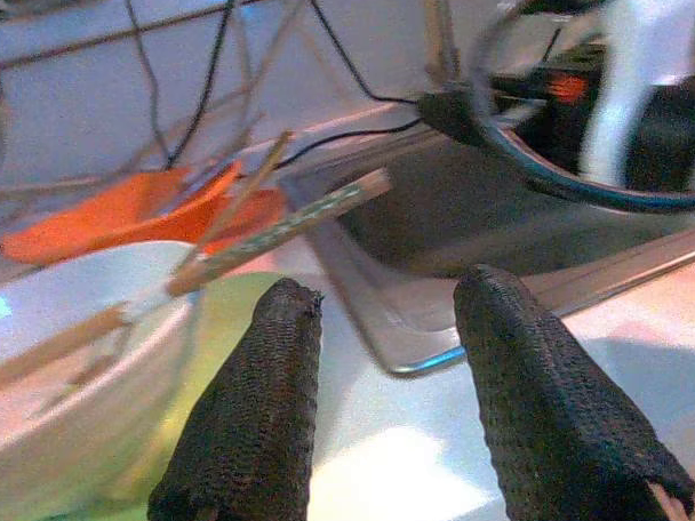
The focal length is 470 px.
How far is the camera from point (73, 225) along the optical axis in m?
0.423

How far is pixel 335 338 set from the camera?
0.841 ft

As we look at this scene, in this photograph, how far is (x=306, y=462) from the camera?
0.069m

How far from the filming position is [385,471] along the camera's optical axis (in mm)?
185

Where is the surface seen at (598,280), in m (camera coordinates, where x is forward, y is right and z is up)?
(0.249, 0.139, -0.011)

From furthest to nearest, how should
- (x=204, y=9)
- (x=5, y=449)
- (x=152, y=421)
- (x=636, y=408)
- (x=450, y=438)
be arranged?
(x=204, y=9)
(x=450, y=438)
(x=152, y=421)
(x=5, y=449)
(x=636, y=408)

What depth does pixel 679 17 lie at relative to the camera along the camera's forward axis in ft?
0.452

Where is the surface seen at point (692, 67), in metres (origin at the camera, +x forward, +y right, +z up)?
(0.144, 0.111, 0.062)

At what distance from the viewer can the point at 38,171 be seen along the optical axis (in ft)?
1.750

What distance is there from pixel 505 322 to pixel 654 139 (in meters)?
0.111

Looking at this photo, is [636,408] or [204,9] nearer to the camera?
[636,408]

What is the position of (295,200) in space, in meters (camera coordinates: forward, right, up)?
(0.480, -0.054, 0.062)

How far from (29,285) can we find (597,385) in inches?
10.68

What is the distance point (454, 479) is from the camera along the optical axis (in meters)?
0.176

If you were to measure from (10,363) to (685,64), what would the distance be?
0.277 metres

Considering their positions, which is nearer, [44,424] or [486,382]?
[486,382]

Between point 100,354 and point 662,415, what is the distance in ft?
0.798

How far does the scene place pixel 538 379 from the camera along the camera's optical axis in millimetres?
65

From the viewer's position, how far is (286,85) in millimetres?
569

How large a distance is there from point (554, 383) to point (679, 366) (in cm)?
17.8

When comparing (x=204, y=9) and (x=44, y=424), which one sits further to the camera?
(x=204, y=9)

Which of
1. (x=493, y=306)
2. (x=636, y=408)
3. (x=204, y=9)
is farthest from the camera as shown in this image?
(x=204, y=9)

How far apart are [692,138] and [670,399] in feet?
0.357
